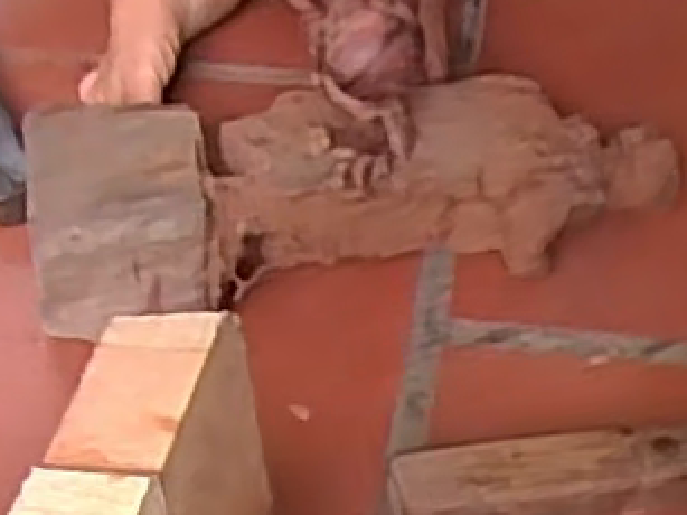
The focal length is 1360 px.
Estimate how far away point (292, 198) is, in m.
0.74
